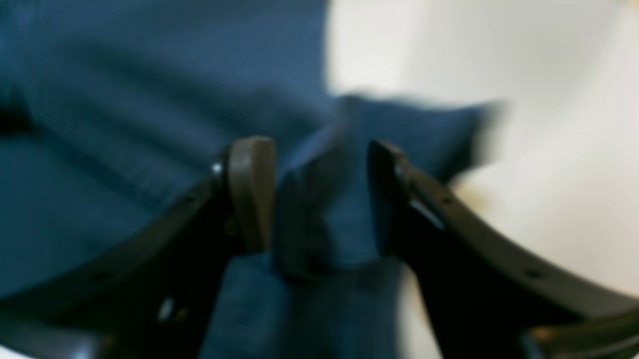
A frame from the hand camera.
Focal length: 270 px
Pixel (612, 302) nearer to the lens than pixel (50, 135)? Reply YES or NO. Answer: YES.
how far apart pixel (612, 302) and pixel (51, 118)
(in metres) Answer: 0.190 meters.
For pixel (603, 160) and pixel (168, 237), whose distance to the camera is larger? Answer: Pixel (603, 160).
